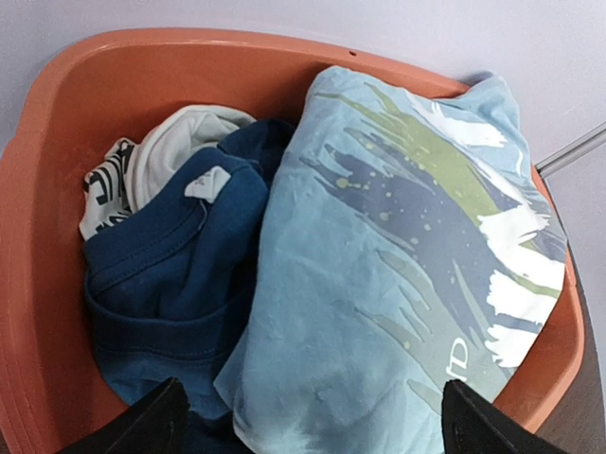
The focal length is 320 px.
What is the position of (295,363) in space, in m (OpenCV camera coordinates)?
(-0.005, 0.042, 0.099)

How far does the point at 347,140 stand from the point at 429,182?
0.134 feet

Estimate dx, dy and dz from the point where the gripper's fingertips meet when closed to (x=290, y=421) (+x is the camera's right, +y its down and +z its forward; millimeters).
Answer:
(-8, 10, 4)

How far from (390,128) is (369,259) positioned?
0.070 metres

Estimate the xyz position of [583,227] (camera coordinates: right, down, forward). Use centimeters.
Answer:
(56.8, -1.9, 49.6)

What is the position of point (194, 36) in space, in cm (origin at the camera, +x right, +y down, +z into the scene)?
(-6.3, -10.8, 14.0)

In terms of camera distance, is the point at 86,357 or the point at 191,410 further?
the point at 191,410

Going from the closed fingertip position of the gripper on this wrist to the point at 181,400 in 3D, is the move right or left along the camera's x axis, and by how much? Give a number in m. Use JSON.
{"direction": "left", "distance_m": 0.043}

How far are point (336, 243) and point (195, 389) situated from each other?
89mm

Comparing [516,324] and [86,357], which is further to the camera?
[516,324]

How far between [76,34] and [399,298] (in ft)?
0.662

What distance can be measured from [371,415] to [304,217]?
0.256 feet

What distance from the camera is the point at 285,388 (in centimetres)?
9.8

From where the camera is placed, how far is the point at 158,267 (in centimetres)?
11.9

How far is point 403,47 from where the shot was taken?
0.200 m

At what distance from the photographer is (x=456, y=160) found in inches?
6.07

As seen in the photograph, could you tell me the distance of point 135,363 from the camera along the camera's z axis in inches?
4.54

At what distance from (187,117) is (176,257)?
0.266 feet

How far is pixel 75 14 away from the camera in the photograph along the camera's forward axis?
10.2 cm

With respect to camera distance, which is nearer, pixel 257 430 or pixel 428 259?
pixel 257 430

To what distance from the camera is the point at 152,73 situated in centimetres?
14.1

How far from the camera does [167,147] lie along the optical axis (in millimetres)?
140

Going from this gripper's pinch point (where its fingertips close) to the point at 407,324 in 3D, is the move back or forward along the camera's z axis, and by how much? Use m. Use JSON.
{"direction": "forward", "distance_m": 0.018}

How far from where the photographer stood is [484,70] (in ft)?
0.780

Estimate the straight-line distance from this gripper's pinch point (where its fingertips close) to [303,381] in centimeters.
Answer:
0.8
